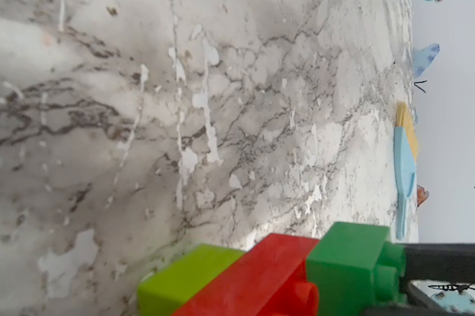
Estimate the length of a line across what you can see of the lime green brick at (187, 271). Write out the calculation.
Real size ~ 2.8 cm
Opposite edges: (138, 312), (218, 246)
Size in pixels = sqrt((218 - 138)**2 + (312 - 246)**2) = 104 px
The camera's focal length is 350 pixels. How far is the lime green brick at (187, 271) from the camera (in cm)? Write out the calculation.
Distance = focal length * real size / size in pixels = 350 * 2.8 / 104 = 9.4 cm
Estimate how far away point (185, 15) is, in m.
0.114
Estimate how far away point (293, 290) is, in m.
0.089
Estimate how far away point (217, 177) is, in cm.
12.6
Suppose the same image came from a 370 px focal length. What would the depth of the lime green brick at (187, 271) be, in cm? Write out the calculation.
Distance = focal length * real size / size in pixels = 370 * 2.8 / 104 = 10.0 cm
